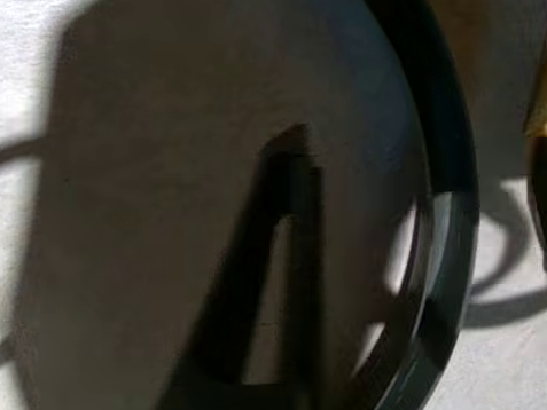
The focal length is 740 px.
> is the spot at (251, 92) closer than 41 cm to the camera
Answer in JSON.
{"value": true}
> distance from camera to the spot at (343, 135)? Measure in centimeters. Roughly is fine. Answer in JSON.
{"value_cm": 20}
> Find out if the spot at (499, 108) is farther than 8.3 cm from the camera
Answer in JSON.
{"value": true}
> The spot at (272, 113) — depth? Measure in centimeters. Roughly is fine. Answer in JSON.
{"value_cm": 20}
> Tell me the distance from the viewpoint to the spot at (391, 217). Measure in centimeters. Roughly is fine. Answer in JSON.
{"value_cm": 21}
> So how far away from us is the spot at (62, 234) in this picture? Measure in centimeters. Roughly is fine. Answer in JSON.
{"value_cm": 21}
